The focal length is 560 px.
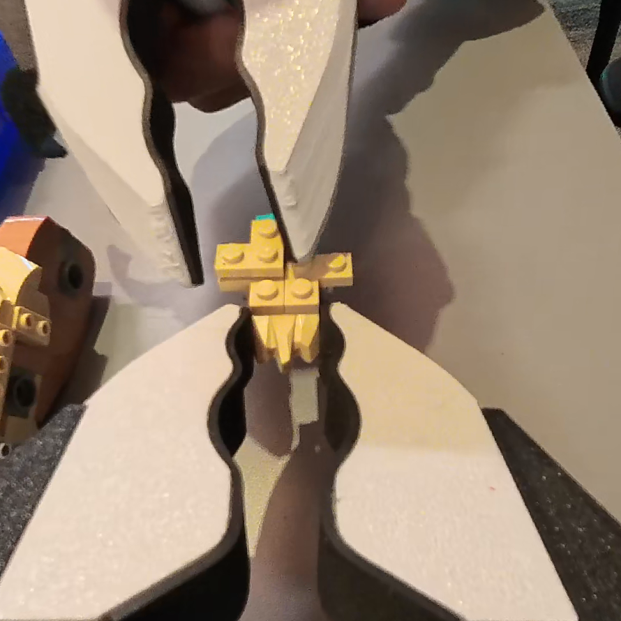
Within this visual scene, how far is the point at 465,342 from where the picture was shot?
0.645 ft

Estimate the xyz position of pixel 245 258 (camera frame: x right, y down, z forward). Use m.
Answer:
(-0.016, -0.012, 0.134)

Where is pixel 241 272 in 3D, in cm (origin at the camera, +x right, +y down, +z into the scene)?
(-1.6, -0.8, 13.2)

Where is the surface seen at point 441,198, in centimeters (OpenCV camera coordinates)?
(5.4, -4.5, 24.1)

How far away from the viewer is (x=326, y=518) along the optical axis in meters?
0.073

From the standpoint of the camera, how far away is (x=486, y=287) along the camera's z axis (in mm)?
210

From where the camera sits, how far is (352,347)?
0.109m

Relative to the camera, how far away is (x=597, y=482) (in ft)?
0.530

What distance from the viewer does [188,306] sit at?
8.86 inches

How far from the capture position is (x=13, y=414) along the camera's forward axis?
0.180 meters

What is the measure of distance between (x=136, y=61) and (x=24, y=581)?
0.107 meters

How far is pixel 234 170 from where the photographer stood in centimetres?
27.3

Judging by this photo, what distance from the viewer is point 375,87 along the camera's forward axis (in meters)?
0.295
